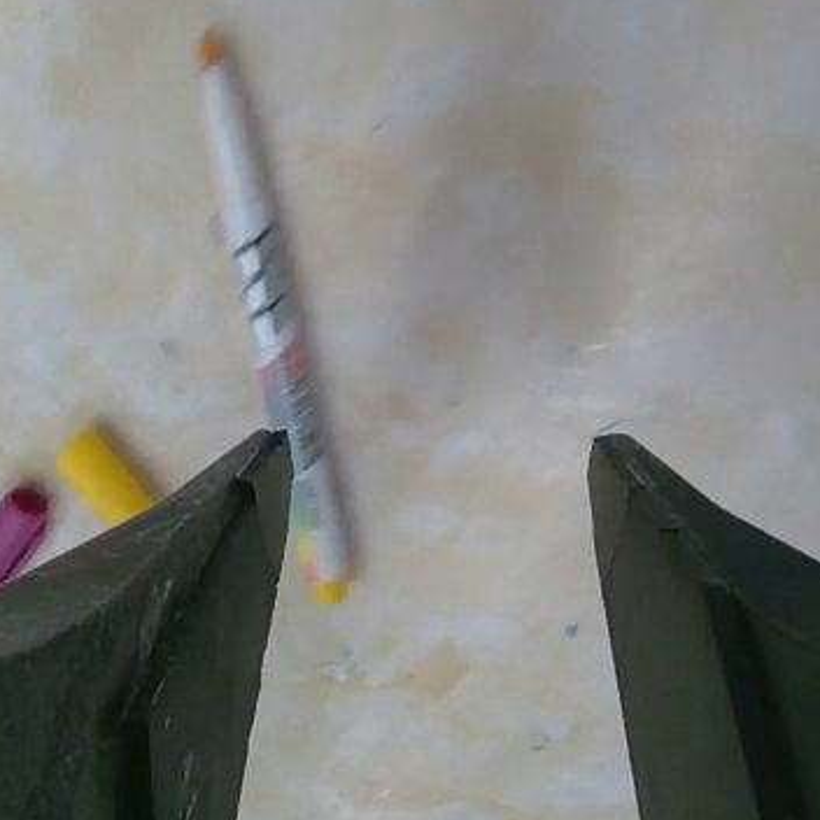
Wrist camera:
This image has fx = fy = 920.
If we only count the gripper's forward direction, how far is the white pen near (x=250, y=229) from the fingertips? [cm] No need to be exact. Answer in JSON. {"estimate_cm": 7}
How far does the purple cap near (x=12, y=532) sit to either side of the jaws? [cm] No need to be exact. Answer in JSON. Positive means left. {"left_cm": 11}
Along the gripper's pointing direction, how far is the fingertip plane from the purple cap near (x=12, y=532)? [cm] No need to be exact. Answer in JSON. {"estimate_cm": 2}
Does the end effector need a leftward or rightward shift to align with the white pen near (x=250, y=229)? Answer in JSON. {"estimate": "left"}
